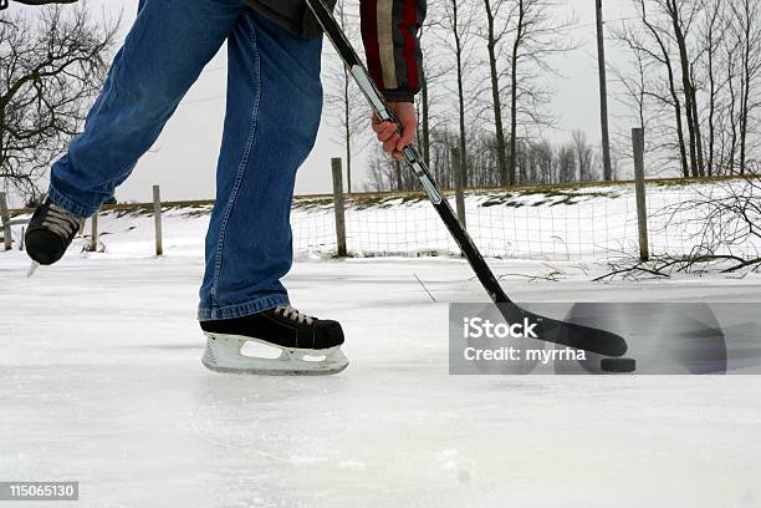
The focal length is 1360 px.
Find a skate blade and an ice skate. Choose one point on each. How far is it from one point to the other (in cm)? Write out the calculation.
Skate blade: pixel (277, 366), depth ≈ 307.3 cm
Ice skate: pixel (279, 334), depth ≈ 312.2 cm
Gap across the image ≈ 7.0 cm
Depth gap = 312.2 − 307.3 = 4.9 cm
Straight-line distance = √(gap across the image² + depth gap²) = √(7.0² + 4.9²) = 8.5 cm
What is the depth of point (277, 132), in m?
3.15
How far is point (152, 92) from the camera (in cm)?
310.3
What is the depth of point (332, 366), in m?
3.07
